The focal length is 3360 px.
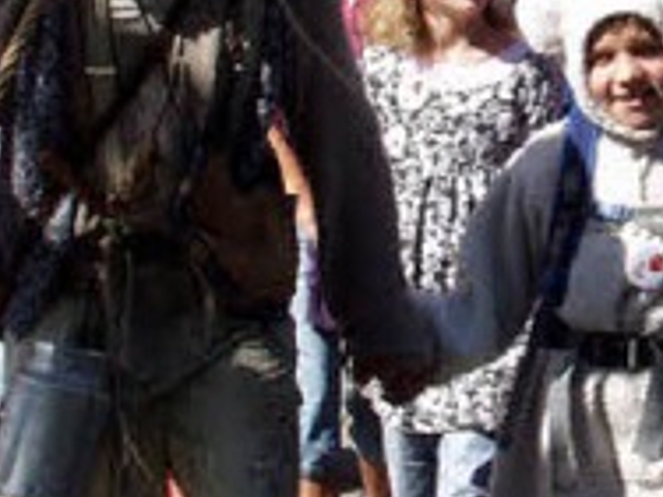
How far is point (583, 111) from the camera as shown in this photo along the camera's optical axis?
19.1 feet

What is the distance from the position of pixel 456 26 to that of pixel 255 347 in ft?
5.10

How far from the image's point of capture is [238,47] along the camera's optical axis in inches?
200

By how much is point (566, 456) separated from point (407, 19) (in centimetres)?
120

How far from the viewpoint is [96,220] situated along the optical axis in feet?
16.8

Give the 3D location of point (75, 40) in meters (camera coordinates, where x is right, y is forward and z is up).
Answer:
(-0.39, 5.06, 0.31)

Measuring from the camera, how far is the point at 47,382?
5061 mm

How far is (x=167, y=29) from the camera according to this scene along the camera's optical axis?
16.6 ft

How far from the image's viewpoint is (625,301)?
5691mm

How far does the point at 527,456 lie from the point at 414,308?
49cm

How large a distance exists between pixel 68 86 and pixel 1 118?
0.42 feet

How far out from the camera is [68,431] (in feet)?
16.6

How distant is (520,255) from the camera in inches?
227

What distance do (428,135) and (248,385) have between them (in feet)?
4.82

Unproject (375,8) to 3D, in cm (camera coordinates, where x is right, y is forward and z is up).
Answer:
(9, 669, 48)

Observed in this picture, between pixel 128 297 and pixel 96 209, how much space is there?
0.47ft

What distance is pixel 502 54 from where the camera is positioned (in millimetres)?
6630

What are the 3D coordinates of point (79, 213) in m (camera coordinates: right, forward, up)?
(-0.38, 5.12, 0.05)
